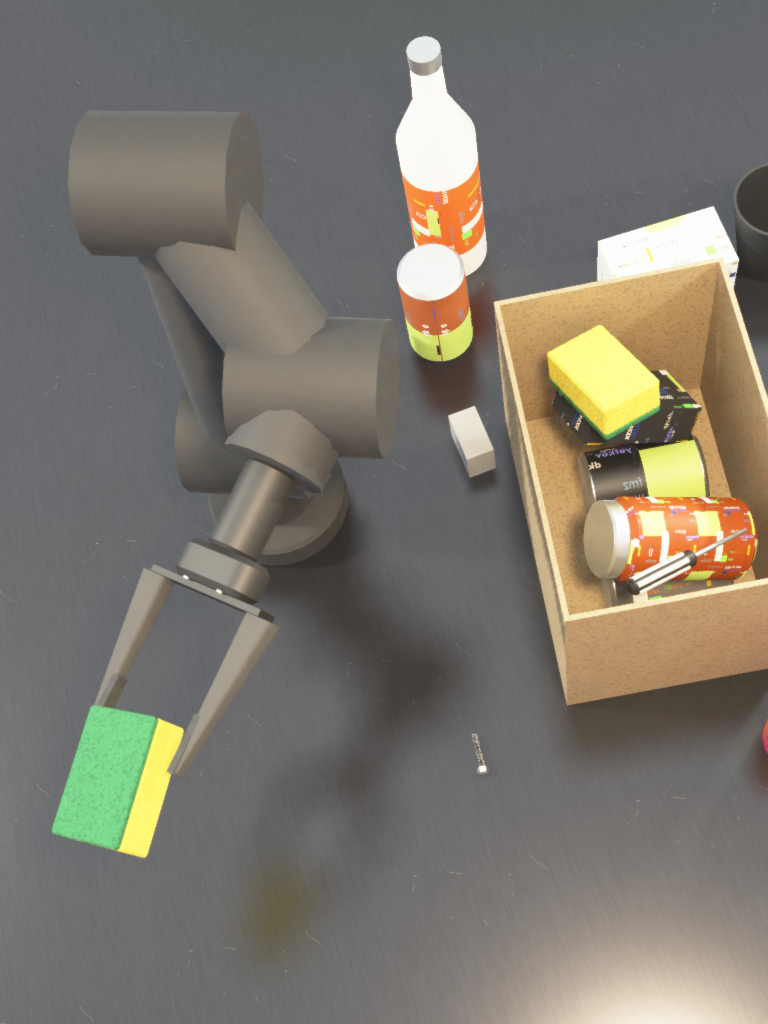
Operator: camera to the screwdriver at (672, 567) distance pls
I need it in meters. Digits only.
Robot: 1.14
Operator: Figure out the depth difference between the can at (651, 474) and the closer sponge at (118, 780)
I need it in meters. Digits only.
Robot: 0.31
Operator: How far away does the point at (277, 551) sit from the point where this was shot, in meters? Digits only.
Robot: 1.34
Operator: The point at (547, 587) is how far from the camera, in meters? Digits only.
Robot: 1.23
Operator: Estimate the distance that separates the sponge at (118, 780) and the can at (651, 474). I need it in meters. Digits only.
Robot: 0.57
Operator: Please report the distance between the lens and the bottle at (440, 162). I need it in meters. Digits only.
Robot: 1.32
